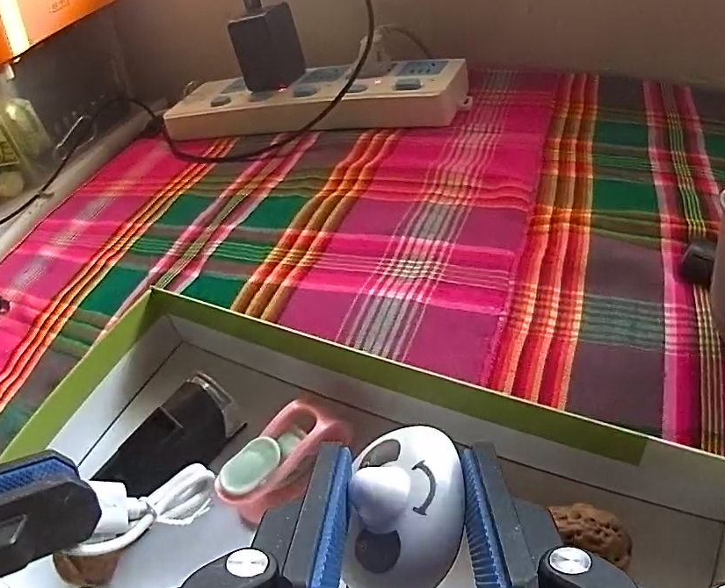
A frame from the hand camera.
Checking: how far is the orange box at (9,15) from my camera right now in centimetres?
36.2
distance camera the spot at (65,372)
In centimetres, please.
25.5
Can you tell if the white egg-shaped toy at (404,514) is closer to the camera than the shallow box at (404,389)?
Yes
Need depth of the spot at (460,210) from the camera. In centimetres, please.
27.8
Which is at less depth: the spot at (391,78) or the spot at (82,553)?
spot at (82,553)
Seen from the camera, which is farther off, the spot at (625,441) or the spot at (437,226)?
spot at (437,226)
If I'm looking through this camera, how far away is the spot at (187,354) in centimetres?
23.8
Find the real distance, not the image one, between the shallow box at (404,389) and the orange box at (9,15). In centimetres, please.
47.8
